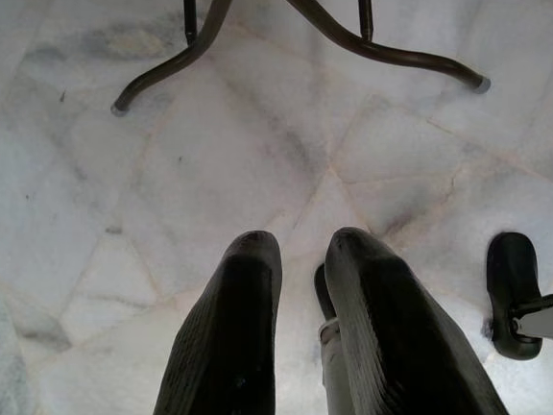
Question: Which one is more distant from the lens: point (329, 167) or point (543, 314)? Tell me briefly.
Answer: Point (329, 167) is further away.

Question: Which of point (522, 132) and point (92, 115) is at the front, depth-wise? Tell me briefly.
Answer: It looks like point (522, 132) is nearer.

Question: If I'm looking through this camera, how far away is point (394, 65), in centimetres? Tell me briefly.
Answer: About 66.6 cm from the camera.

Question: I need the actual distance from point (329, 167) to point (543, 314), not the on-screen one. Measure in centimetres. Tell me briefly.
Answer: Somewhere around 37.0 cm.

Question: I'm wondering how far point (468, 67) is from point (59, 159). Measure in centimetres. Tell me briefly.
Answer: Roughly 74.4 cm.

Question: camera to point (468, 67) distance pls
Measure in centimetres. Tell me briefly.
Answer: I'd estimate 65.3 cm.

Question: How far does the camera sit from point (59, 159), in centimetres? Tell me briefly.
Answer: 74.2 cm, roughly.

